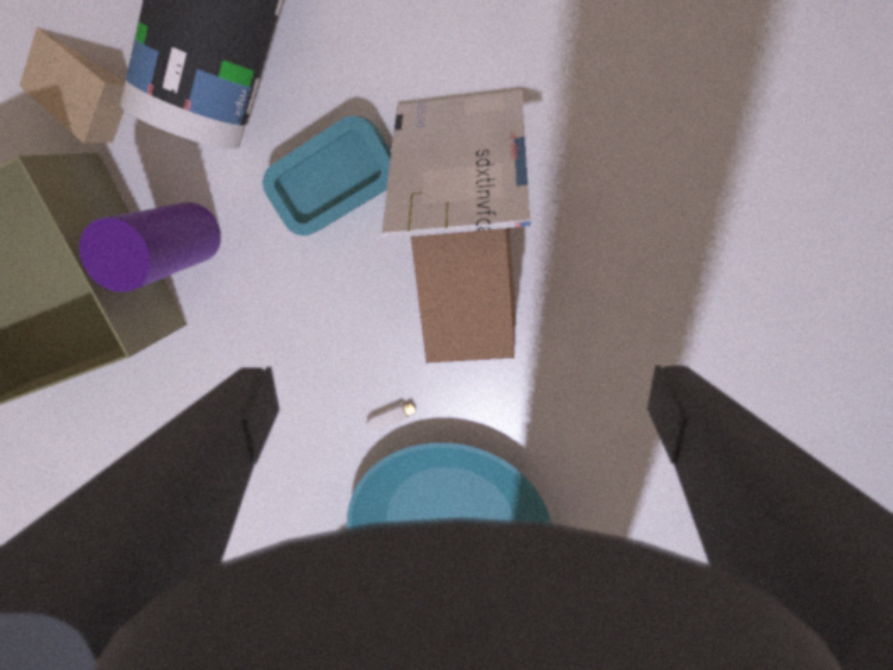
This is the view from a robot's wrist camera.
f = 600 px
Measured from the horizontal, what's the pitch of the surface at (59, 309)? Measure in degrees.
0
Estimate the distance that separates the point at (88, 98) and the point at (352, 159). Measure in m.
0.171
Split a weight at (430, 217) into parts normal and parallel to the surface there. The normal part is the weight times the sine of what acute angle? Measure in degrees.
38
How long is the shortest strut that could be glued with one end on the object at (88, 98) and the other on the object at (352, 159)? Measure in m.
0.108
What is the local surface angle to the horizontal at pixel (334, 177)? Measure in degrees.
0
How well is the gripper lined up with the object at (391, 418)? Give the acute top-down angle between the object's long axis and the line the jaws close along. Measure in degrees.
26
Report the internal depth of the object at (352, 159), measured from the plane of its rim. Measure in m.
0.008
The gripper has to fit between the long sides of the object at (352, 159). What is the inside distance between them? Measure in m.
0.035
